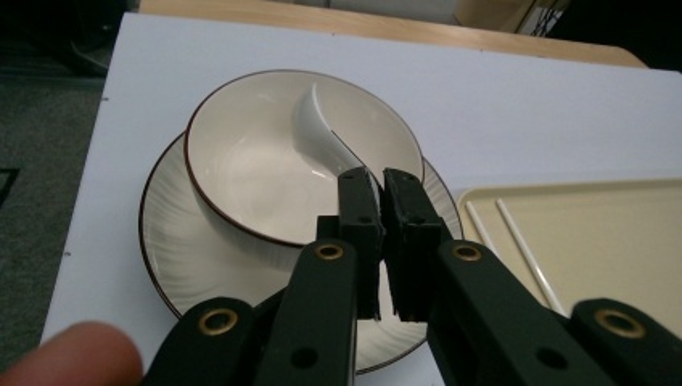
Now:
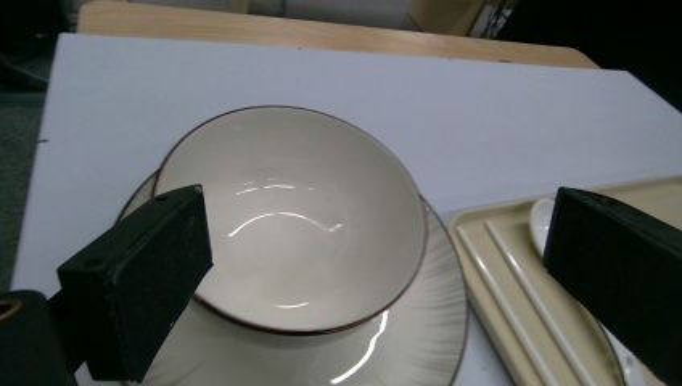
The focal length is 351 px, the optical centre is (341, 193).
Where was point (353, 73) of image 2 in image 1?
[381, 58]
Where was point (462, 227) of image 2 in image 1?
[471, 202]
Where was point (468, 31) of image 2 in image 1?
[516, 31]
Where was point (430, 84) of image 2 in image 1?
[457, 73]
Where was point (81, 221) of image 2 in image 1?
[130, 165]
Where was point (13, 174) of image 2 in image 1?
[76, 149]
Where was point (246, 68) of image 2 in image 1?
[282, 49]
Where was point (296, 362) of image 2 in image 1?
hidden
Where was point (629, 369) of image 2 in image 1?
hidden
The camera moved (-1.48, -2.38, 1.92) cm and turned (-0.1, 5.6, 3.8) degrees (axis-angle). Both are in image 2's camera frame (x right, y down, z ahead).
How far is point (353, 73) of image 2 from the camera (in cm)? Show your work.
Same point in image 1: (381, 58)
Lens distortion: small
Without the rotation = (381, 58) rotated by (0.1, -5.6, -3.8) degrees = (338, 57)
Shift in y = 57 - 73 = -16 px
Pixels from centre = 57 - 193 = -136 px
Depth = (focal length * move down - pixels from centre * move ahead) / shift = (351 * (-2.38) - (-136) * 1.92) / (-16) = (-835.38 - (-261.12)) / (-16) = -574.26 / (-16) = 35.9 cm
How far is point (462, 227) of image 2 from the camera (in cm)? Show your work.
Same point in image 1: (471, 202)
Lens distortion: small
Without the rotation = (471, 202) rotated by (0.1, -5.6, -3.8) degrees = (434, 194)
Shift in y = 194 - 227 = -33 px
Pixels from centre = 194 - 193 = 1 px
Depth = (focal length * move down - pixels from centre * move ahead) / shift = (351 * (-2.38) - 1 * 1.92) / (-33) = (-835.38 - 1.92) / (-33) = -837.3 / (-33) = 25.4 cm
